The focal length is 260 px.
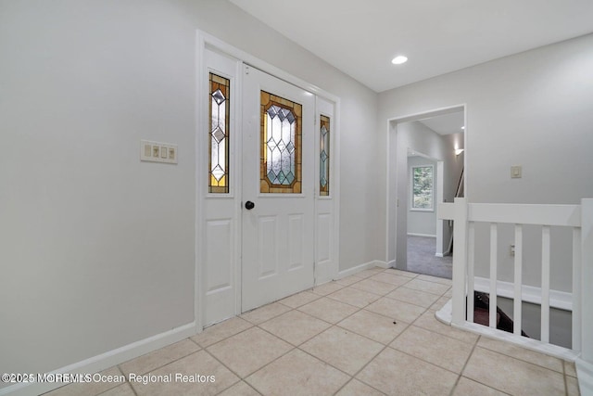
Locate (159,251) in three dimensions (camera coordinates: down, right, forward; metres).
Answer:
(0.35, -0.88, 1.69)

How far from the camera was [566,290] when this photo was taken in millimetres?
2531

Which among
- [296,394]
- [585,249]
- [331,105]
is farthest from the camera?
[331,105]

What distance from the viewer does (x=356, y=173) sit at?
3428mm

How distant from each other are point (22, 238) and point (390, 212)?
3.65 m

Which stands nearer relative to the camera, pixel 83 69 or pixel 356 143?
pixel 83 69

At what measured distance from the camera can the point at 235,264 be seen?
2127 mm

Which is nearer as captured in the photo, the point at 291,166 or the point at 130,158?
the point at 130,158

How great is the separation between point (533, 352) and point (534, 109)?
7.68 ft

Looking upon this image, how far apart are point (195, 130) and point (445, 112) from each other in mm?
3053

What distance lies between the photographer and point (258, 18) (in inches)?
88.4

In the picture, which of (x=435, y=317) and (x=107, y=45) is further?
(x=435, y=317)

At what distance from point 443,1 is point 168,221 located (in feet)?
8.63

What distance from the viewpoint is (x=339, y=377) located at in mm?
1408

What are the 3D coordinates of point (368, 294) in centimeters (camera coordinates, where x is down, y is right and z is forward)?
(98, 73, 265)

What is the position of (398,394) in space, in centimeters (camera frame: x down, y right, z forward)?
(97, 50, 129)

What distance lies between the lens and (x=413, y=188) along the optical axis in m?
8.04

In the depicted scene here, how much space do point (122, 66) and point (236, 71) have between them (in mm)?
827

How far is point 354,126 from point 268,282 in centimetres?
223

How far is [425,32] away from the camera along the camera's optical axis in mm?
2447

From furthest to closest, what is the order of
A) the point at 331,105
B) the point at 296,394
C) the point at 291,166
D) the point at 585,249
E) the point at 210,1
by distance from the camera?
the point at 331,105 > the point at 291,166 > the point at 210,1 > the point at 585,249 > the point at 296,394

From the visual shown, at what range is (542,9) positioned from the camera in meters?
2.12

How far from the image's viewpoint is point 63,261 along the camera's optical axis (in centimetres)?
136
